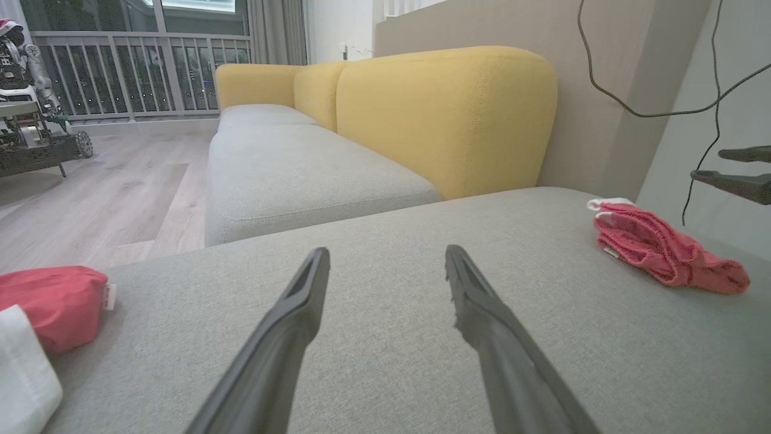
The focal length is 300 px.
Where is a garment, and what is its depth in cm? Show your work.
Pixel: (662, 250)
Opposite edges: (650, 275), (676, 230)
Size in the image = √((676 − 650)² + (275 − 230)²) = 52 px
True size ≈ 6.1 cm
Depth = focal length × true size / size in the image = 300 × 6.1 / 52 = 35.2 cm
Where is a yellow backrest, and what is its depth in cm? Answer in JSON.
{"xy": [446, 114], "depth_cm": 78.6}
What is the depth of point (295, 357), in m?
0.07
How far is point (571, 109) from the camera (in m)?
0.79
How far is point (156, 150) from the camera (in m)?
2.45
